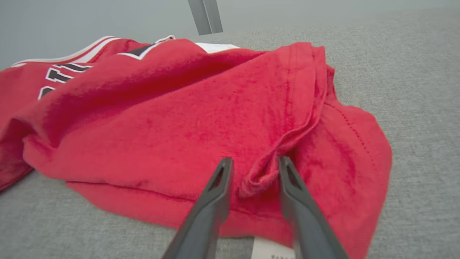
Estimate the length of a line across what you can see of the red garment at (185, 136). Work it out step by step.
True size: about 12.4 cm
Endpoints: (169, 226), (202, 49)
Size in the image = sqrt((202 - 169)^2 + (226 - 49)^2) = 180 px
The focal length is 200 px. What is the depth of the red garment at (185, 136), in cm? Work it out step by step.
Depth = focal length * true size / size in the image = 200 * 12.4 / 180 = 13.8 cm
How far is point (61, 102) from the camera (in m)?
0.138
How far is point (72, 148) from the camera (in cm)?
14.2
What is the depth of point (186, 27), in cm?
58.4
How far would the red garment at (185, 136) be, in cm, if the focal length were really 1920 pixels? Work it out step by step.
Depth = focal length * true size / size in the image = 1920 * 12.4 / 180 = 132.3 cm
